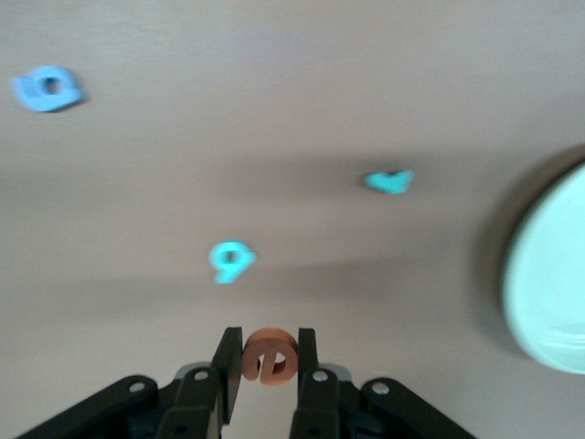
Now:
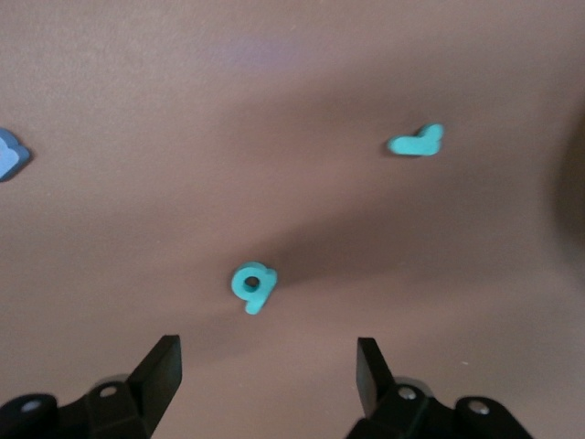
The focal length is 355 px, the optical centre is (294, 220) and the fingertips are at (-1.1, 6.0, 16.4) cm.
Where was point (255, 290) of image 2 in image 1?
[231, 263]
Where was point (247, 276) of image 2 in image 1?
[227, 250]
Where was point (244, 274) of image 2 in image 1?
[226, 248]
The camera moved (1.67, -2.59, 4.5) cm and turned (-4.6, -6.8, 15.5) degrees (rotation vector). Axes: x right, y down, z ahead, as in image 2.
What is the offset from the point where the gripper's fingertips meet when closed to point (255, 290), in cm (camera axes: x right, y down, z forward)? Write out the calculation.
Match in image 1: (231, 263)
Lens distortion: small
Without the rotation = (231, 263) rotated by (4.6, 6.8, -15.5) degrees = (283, 244)
Disparity in y = 244 - 290 = -46 px
Pixels from centre = 244 - 220 = 24 px
Depth = (focal length · move down - pixels from centre · move ahead) / disparity = (355 · (-2.59) - 24 · 4.5) / (-46) = (-919.45 - 108) / (-46) = -1027.45 / (-46) = 22.3 cm
Right of the camera = (x - centre x) · depth / focal length = (255 - 294) · 22.3 / 355 = -2.4 cm
Down from the camera = (y - centre y) · depth / focal length = (290 - 220) · 22.3 / 355 = 4.4 cm
Offset = (right, down, depth) - fingertips = (-2.4, 4.4, 22.3) - (-1.1, 6.0, 16.4) = (-1.3, -1.6, 5.9) cm
Is that point where the fingertips would close? no
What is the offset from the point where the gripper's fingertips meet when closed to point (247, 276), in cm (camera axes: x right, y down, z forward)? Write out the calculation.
Match in image 1: (227, 250)
Lens distortion: small
Without the rotation = (227, 250) rotated by (4.6, 6.8, -15.5) degrees = (276, 232)
Disparity in y = 232 - 276 = -44 px
Pixels from centre = 232 - 220 = 12 px
Depth = (focal length · move down - pixels from centre · move ahead) / disparity = (355 · (-2.59) - 12 · 4.5) / (-44) = (-919.45 - 54) / (-44) = -973.45 / (-44) = 22.1 cm
Right of the camera = (x - centre x) · depth / focal length = (247 - 294) · 22.1 / 355 = -2.9 cm
Down from the camera = (y - centre y) · depth / focal length = (276 - 220) · 22.1 / 355 = 3.5 cm
Offset = (right, down, depth) - fingertips = (-2.9, 3.5, 22.1) - (-1.1, 6.0, 16.4) = (-1.8, -2.5, 5.7) cm
Is that point where the fingertips would close? no
